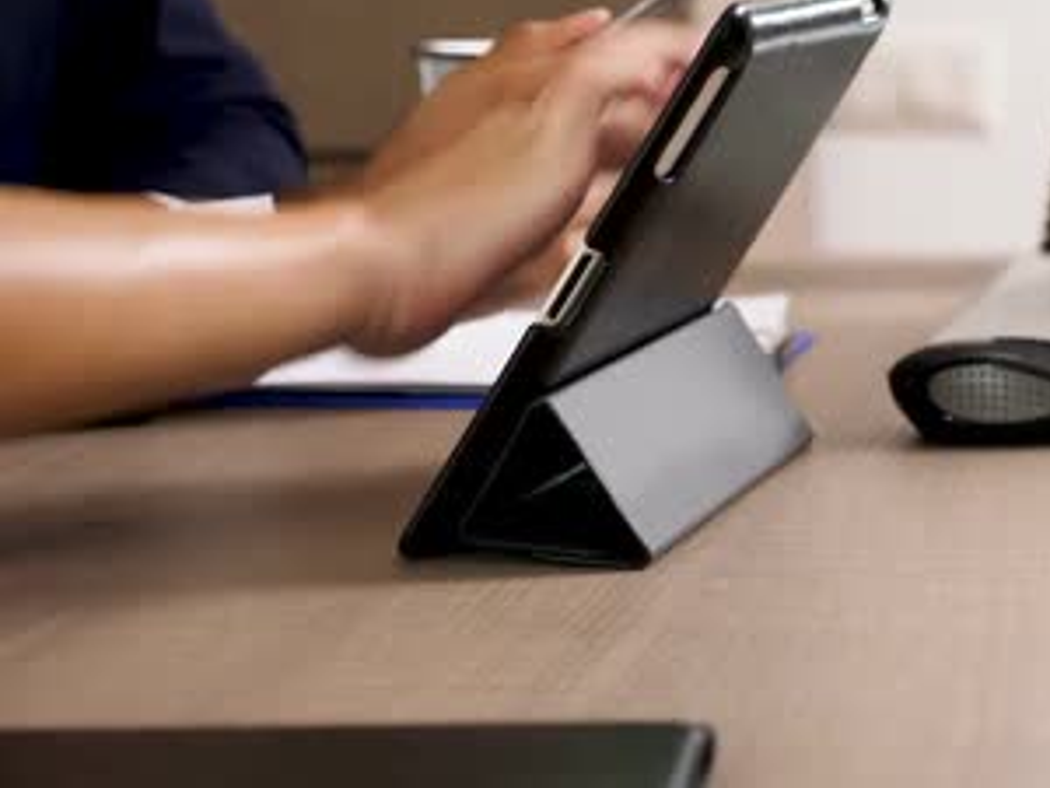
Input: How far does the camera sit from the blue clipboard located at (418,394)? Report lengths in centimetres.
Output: 171.5
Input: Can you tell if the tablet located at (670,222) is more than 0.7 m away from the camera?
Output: yes
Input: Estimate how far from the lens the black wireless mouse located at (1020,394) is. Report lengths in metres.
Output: 1.601
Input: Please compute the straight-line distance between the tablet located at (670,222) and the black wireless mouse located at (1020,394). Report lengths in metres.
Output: 0.214
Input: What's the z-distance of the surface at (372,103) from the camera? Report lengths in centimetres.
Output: 294.3
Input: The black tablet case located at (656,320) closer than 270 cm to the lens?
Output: yes
